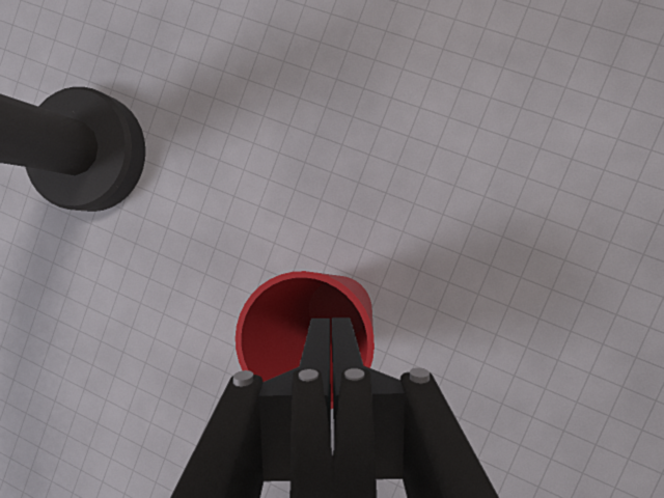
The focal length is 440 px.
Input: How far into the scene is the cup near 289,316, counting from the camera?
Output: 27.2 centimeters
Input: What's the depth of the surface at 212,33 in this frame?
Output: 32.0 centimeters
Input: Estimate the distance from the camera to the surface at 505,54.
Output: 28.5 centimeters
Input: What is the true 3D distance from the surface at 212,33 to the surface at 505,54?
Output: 20.4 centimeters
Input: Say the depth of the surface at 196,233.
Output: 32.5 centimeters
